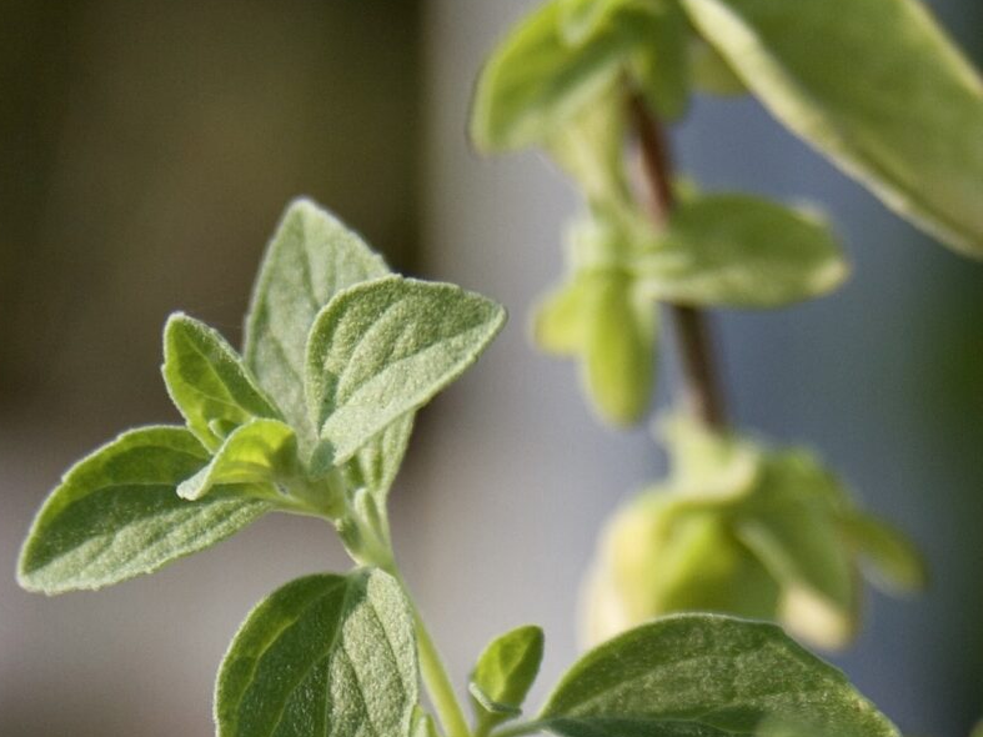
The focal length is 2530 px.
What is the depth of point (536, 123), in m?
0.167
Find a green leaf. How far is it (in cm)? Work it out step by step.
Pixel: (707, 701)
Edges: (548, 698), (893, 727)
Size in pixels = sqrt((893 - 548)^2 + (727 - 698)^2) = 346 px
True size ≈ 1.8 cm
Distance = focal length * true size / size in pixels = 2530 * 1.8 / 346 = 13.2 cm
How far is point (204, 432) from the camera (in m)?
0.135
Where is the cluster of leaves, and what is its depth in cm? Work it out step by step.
Pixel: (745, 542)
Edges: (601, 537), (918, 552)
Size in pixels = sqrt((918 - 601)^2 + (552 - 537)^2) = 317 px
True size ≈ 2.3 cm
Distance = focal length * true size / size in pixels = 2530 * 2.3 / 317 = 18.4 cm
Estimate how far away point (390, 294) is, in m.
0.121
